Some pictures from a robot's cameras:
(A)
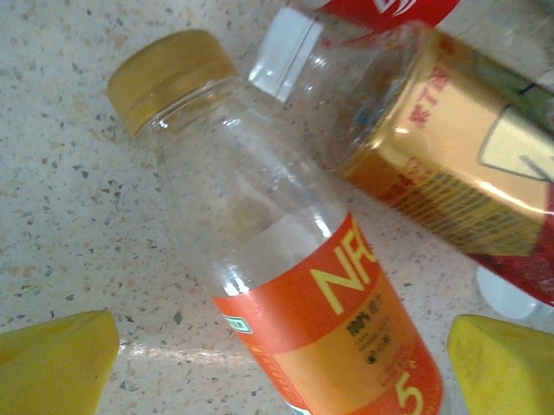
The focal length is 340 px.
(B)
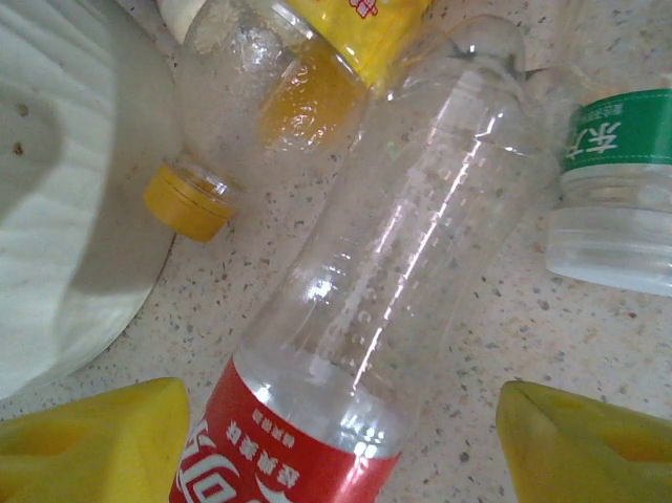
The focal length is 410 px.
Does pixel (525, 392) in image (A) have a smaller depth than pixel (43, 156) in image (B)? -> yes
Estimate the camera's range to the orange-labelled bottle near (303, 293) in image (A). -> roughly 0.098 m
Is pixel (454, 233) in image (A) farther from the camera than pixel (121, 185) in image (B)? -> no
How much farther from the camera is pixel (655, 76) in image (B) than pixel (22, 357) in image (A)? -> 0.074 m
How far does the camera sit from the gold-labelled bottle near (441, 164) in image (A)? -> roughly 0.108 m
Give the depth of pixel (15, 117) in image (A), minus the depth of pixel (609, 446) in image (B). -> 0.045 m
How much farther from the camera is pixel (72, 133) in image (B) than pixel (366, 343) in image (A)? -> 0.028 m
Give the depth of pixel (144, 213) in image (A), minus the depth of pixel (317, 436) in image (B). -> 0.028 m
